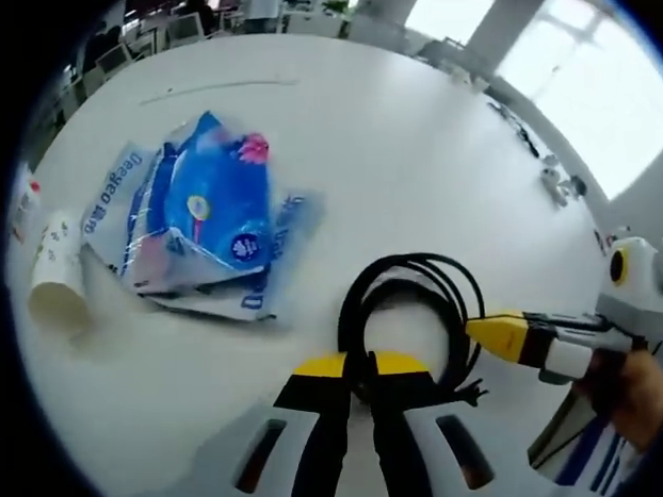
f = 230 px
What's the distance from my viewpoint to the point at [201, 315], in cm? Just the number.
12.3
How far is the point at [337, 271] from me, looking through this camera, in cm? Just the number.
15.6
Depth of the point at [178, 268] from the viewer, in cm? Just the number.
10.2
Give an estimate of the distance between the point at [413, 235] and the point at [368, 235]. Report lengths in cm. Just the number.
4.2
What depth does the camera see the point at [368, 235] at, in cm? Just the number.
17.6
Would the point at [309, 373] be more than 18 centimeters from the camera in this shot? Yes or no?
no
